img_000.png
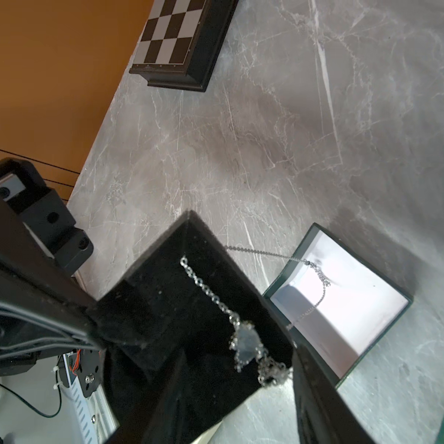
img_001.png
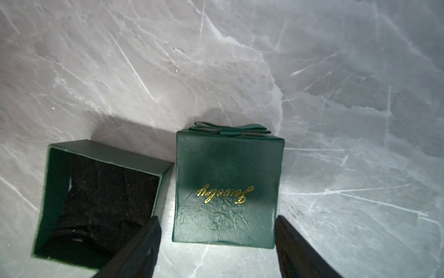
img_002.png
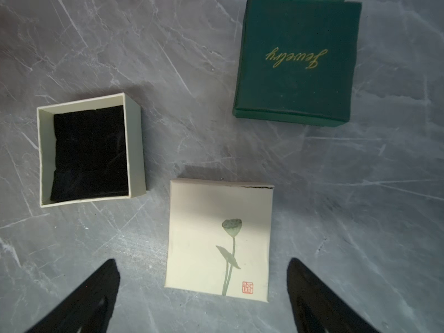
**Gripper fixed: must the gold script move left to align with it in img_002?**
yes

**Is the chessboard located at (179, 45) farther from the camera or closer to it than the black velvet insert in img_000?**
farther

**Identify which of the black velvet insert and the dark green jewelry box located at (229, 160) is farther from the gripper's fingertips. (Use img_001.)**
the black velvet insert

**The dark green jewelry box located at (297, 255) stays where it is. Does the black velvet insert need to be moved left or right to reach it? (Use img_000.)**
right

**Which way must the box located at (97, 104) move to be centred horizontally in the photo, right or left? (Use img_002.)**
right

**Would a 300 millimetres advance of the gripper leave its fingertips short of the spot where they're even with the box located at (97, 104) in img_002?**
no

